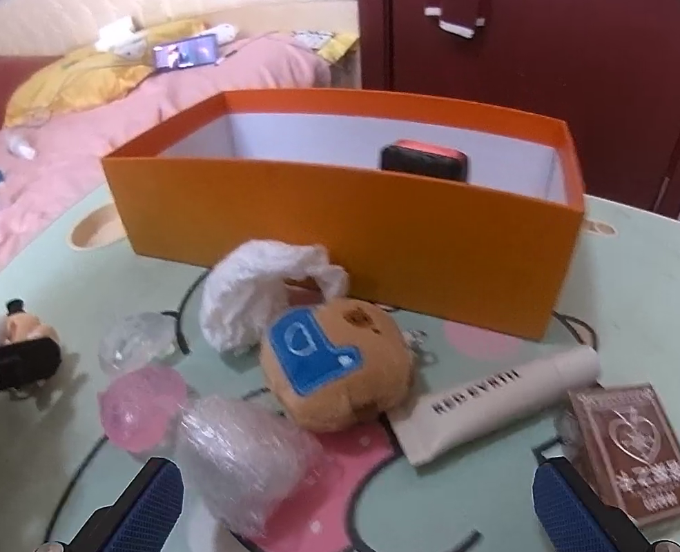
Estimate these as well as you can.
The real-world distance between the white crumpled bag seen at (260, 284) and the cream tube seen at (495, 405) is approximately 9.8 cm.
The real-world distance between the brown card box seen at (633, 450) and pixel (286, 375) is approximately 11.9 cm.
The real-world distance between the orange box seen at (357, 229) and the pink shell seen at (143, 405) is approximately 10.9 cm.
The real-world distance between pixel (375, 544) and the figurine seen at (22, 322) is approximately 18.5 cm.
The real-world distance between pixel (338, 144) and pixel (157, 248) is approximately 13.9 cm.
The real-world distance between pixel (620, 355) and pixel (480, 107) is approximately 16.2 cm.
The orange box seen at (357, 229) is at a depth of 17.4 cm.
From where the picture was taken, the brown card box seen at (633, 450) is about 10.6 cm away.
